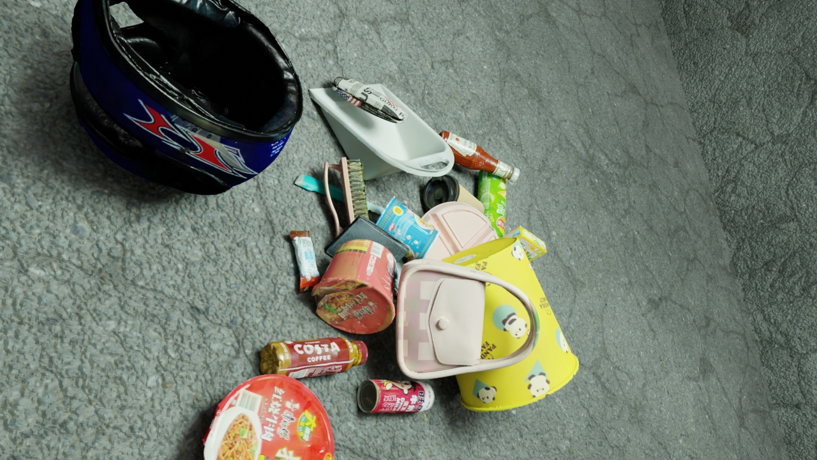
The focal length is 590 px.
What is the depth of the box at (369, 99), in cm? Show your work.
Edge pixels: (332, 81), (405, 117)
Actual span ~ 16.0 cm
Span in pixels = sqrt((405 - 332)**2 + (117 - 81)**2) = 81 px
Depth = focal length * actual span / span in pixels = 590 * 16.0 / 81 = 116.5 cm
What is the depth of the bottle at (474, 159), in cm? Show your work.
Edge pixels: (439, 135), (519, 171)
Actual span ~ 20.1 cm
Span in pixels = sqrt((519 - 439)**2 + (171 - 135)**2) = 88 px
Depth = focal length * actual span / span in pixels = 590 * 20.1 / 88 = 134.8 cm
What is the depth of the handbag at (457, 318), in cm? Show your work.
Edge pixels: (395, 318), (538, 318)
Actual span ~ 23.3 cm
Span in pixels = 538 - 395 = 143 px
Depth = focal length * actual span / span in pixels = 590 * 23.3 / 143 = 96.1 cm
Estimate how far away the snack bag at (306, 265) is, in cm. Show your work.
Edge pixels: (298, 230), (308, 290)
Actual span ~ 10.2 cm
Span in pixels = sqrt((308 - 298)**2 + (290 - 230)**2) = 61 px
Depth = focal length * actual span / span in pixels = 590 * 10.2 / 61 = 98.7 cm
